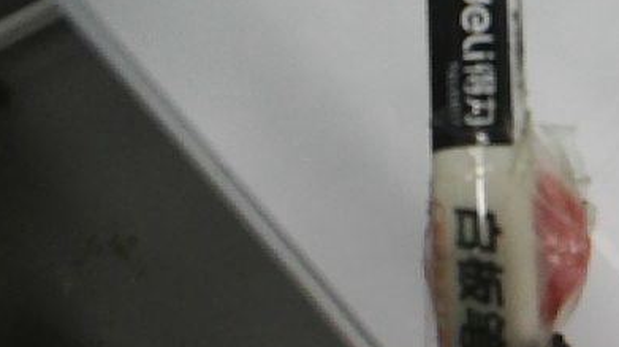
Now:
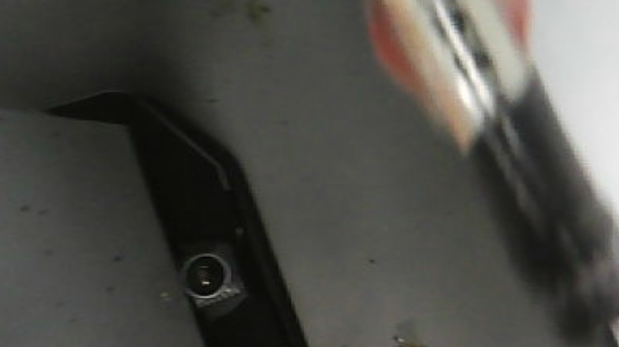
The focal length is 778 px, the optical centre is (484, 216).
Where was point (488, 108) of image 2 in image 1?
moved
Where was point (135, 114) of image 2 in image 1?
out of view
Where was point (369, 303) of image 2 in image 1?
out of view
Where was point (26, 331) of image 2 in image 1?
out of view
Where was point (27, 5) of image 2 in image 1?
out of view
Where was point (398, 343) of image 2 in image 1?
out of view
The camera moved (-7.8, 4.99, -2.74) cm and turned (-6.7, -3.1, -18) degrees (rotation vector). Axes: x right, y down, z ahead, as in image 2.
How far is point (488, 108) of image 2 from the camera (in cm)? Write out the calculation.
In image 1: it moved, so can't triangulate
Depth ≈ 12.8 cm
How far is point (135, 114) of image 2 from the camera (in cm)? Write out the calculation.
In image 1: out of view, so can't triangulate
Depth ≈ 88.0 cm
